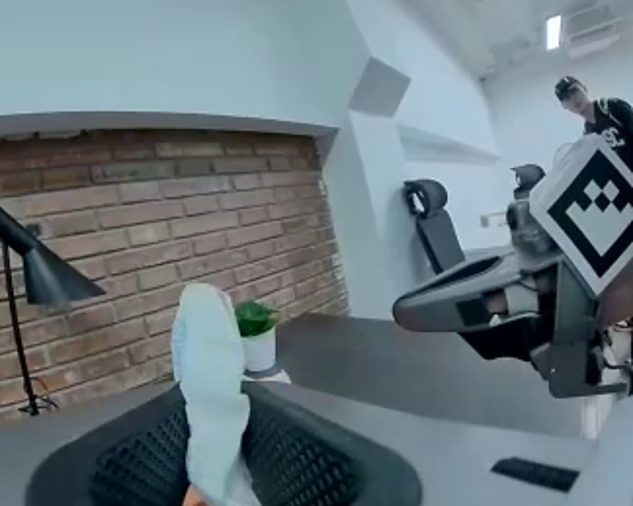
Determine the additional camera distance of the spot at (475, 133) over the spot at (65, 348). I need it in cm. Just the number.
307.3
Now determine: the spot at (319, 276) or the spot at (34, 405), which is farther from the camera?
spot at (319, 276)
How much is the distance from the spot at (65, 348) to the spot at (90, 364) (cm)? Just the number.
7.4
Distance of the spot at (200, 180) from the lens (cm)? Just the number.
82.0
what is distance of the spot at (274, 18) to the camera
I need it in cm. Just the number.
96.4
Depth of the spot at (90, 364) from the viewer (cm)? Just the number.
54.6
